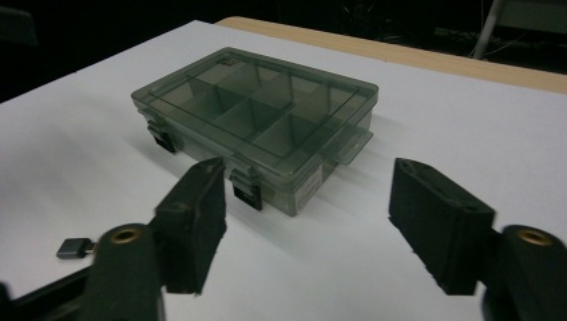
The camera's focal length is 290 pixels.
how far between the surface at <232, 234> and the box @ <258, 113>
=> about 11.7 cm
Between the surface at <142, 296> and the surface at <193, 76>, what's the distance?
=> about 30.2 cm
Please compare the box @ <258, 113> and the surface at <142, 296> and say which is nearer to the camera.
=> the surface at <142, 296>
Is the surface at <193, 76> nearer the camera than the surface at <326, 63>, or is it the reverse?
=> the surface at <193, 76>
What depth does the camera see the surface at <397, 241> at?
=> about 19.9 cm
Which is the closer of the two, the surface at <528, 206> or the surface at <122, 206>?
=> the surface at <528, 206>
